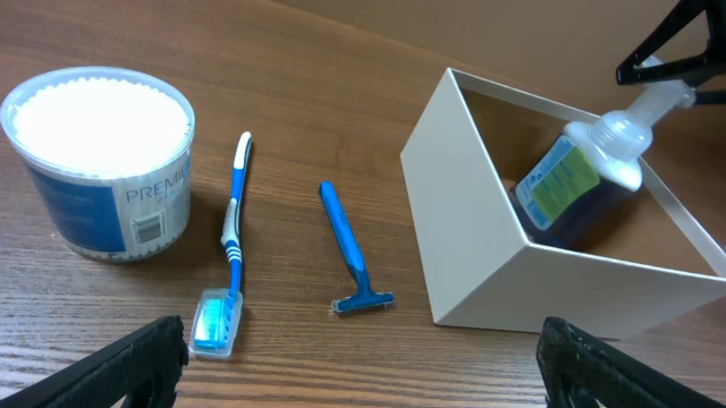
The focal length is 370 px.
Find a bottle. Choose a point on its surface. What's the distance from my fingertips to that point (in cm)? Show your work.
Where the fingertips would meet: at (359, 335), depth ≈ 9.5 cm
Bottle: at (585, 176), depth ≈ 30.6 cm
Ahead = object depth − fingertip depth = 30.6 − 9.5 = 21.1 cm
Right of the fingertips ≈ 18.7 cm
Down from the fingertips ≈ -5.8 cm
Total distance = √(ahead² + right² + down²) = √(21.1² + 18.7² + (-5.8)²) = 28.8 cm
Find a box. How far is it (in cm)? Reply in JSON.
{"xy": [641, 275], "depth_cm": 22.3}
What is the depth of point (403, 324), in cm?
25.6
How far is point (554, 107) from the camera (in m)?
0.34
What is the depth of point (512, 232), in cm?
20.1
